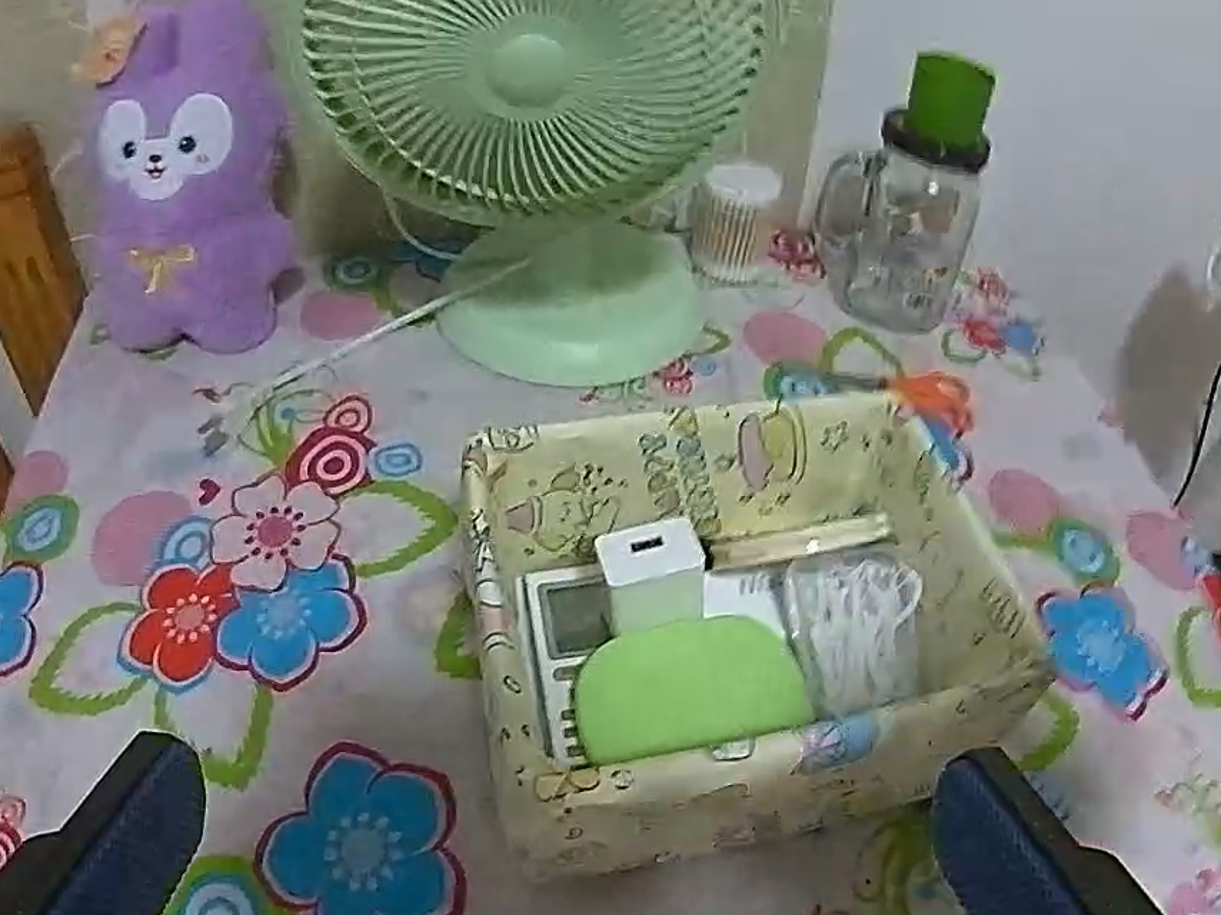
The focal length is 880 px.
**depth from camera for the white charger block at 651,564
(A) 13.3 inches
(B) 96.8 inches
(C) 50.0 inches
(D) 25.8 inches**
(A)

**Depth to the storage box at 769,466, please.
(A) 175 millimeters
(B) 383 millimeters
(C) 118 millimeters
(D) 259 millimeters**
(B)

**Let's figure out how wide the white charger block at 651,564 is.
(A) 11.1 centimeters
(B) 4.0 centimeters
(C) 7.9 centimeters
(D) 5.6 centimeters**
(B)

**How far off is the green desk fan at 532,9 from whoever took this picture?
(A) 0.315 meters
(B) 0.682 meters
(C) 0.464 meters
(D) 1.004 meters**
(A)

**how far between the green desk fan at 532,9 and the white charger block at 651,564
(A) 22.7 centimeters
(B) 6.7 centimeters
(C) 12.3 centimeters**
(A)

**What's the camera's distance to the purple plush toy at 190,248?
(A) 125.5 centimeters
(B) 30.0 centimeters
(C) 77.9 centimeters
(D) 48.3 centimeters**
(D)

